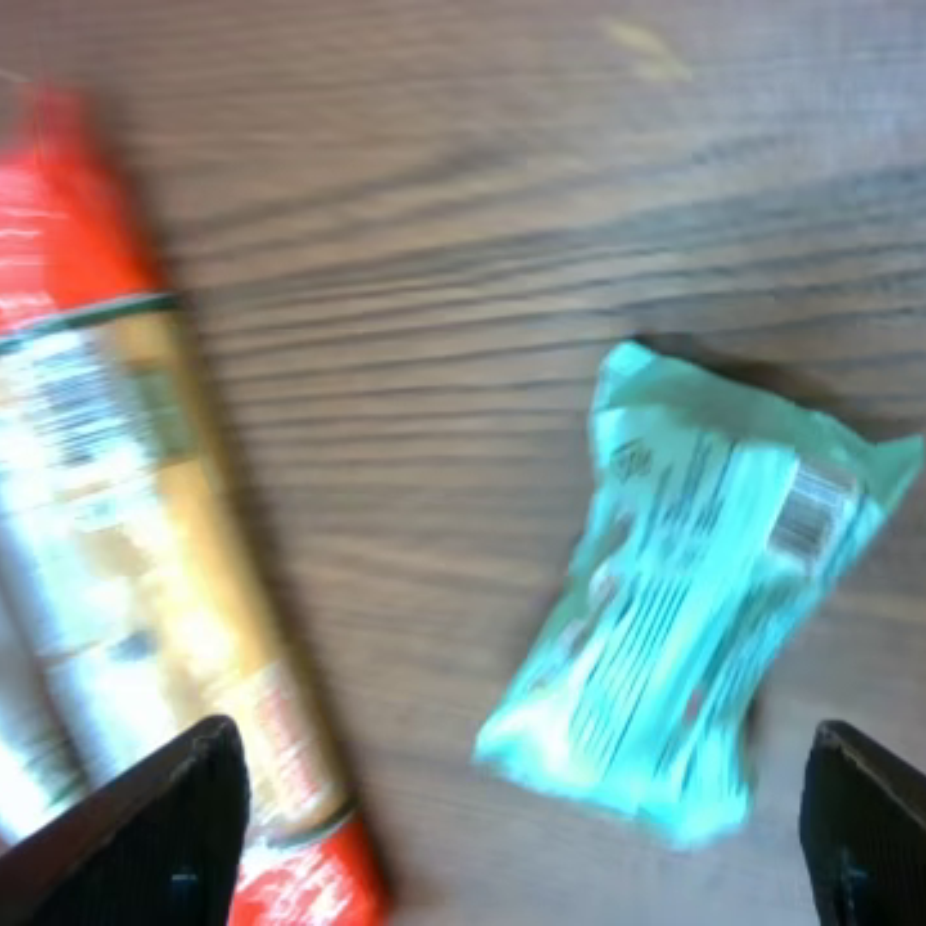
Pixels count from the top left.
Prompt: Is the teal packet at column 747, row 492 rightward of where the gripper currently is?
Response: yep

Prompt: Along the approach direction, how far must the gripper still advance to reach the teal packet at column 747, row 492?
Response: roughly 0.108 m

